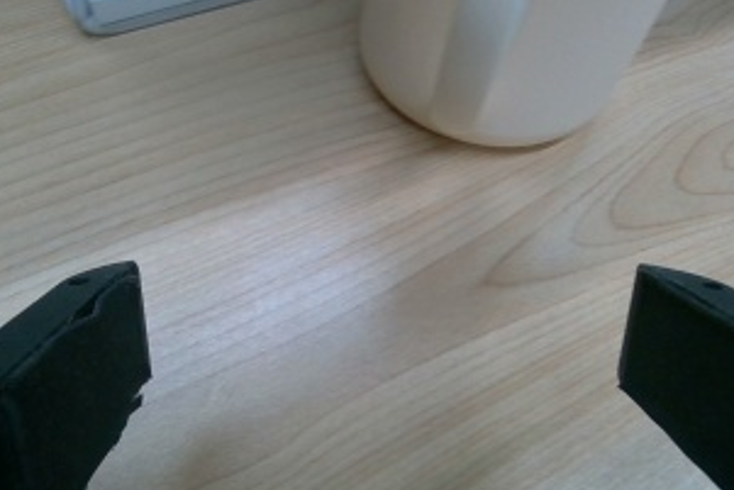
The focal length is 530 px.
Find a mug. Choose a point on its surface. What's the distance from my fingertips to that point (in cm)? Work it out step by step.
Where the fingertips would meet: pixel (374, 289), depth ≈ 11.4 cm
Mug: pixel (503, 40), depth ≈ 13.0 cm
Forward = object depth − fingertip depth = 13.0 − 11.4 = 1.6 cm
Right of the fingertips ≈ 3.3 cm
Down from the fingertips ≈ -6.0 cm
Distance = √(forward² + right² + down²) = √(1.6² + 3.3² + (-6.0)²) = 7.0 cm
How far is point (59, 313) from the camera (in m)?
0.072
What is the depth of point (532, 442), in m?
0.120
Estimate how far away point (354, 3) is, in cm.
20.3
